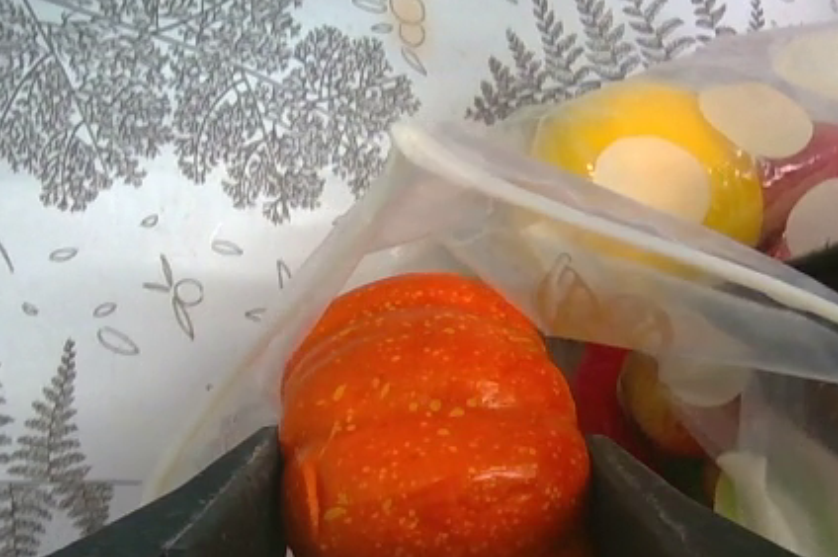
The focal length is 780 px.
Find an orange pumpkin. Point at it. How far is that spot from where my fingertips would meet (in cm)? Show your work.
Where the fingertips would meet: at (436, 452), depth ≈ 14.9 cm
Orange pumpkin: at (439, 465), depth ≈ 11.8 cm
Forward = object depth - fingertip depth = 11.8 - 14.9 = -3.1 cm
Right of the fingertips ≈ 0.1 cm
Down from the fingertips ≈ -0.2 cm
Distance = √(forward² + right² + down²) = √((-3.1)² + 0.1² + (-0.2)²) = 3.1 cm
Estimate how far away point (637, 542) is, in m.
0.104
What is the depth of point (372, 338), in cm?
13.5
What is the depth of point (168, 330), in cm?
19.1
